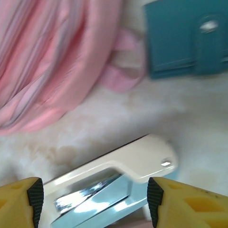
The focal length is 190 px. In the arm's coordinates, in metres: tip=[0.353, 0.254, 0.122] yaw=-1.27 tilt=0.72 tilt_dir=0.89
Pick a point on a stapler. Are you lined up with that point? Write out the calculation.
Stapler: pixel (132, 166)
Going straight down, the gripper lands at: (132, 167)
Gap right in the picture: about 0.001 m
Gap up in the picture: about 0.002 m
Picture right, in the arm's axes = (cos(yaw), sin(yaw)) = (cos(-1.27), sin(-1.27)) = (0.296, -0.955)
Picture up, in the arm's axes = (-sin(yaw), cos(yaw)) = (0.955, 0.296)
Move = gap right * picture right + gap up * picture up = 0.001 * (0.296, -0.955) + 0.002 * (0.955, 0.296) = (0.002, 0.000) m
Goal = tip + move = (0.353, 0.254) + (0.002, 0.000) = (0.355, 0.254) m
Length of the move = sqrt(0.002^2 + 0.000^2) = 0.002 m
Lined up (within 0.02 m)? 0.002 < 0.02, so yes
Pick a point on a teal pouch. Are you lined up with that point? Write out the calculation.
Teal pouch: pixel (194, 40)
Going straight down, the gripper lands at: (132, 167)
Gap right in the picture: about 0.055 m
Gap up in the picture: about 0.113 m
Picture right, in the arm's axes = (cos(yaw), sin(yaw)) = (cos(-1.27), sin(-1.27)) = (0.296, -0.955)
Picture up, in the arm's axes = (-sin(yaw), cos(yaw)) = (0.955, 0.296)
Move = gap right * picture right + gap up * picture up = 0.055 * (0.296, -0.955) + 0.113 * (0.955, 0.296) = (0.124, -0.019) m
Goal = tip + move = (0.353, 0.254) + (0.124, -0.019) = (0.477, 0.235) m
Length of the move = sqrt(0.124^2 + (-0.019)^2) = 0.125 m
Lined up (within 0.02 m)? 0.125 >= 0.02, so no
